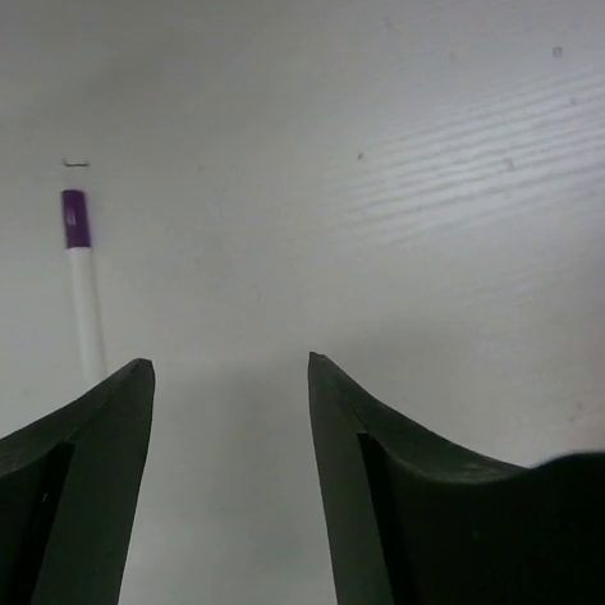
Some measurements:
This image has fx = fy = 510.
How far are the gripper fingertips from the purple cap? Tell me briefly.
approx 17.0 cm

